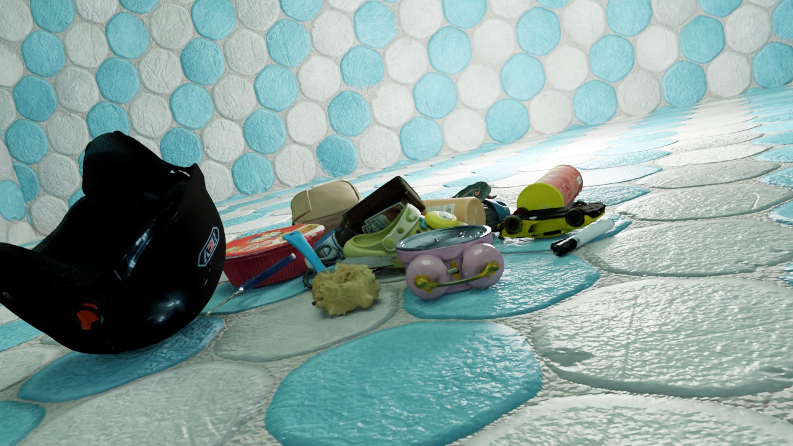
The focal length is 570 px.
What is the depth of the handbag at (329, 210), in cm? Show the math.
Opposite edges: (292, 220), (361, 197)
True span parallel to the image plane: about 14.6 cm
Span in pixels = sqrt((361 - 292)^2 + (220 - 197)^2) = 73 px
Depth = focal length * true span / span in pixels = 570 * 14.6 / 73 = 114.0 cm
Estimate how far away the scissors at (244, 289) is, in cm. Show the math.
Opposite edges: (205, 314), (296, 256)
True span parallel to the image plane: about 14.0 cm
Span in pixels = sqrt((296 - 205)^2 + (314 - 256)^2) = 108 px
Depth = focal length * true span / span in pixels = 570 * 14.0 / 108 = 73.9 cm
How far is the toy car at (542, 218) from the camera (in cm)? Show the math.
Opposite edges: (491, 227), (603, 213)
True span parallel to the image plane: about 16.1 cm
Span in pixels = sqrt((603 - 491)^2 + (227 - 213)^2) = 113 px
Depth = focal length * true span / span in pixels = 570 * 16.1 / 113 = 81.2 cm
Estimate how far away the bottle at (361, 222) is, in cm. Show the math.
Opposite edges: (314, 250), (414, 191)
True span parallel to the image plane: about 17.3 cm
Span in pixels = sqrt((414 - 314)^2 + (250 - 191)^2) = 116 px
Depth = focal length * true span / span in pixels = 570 * 17.3 / 116 = 85.0 cm
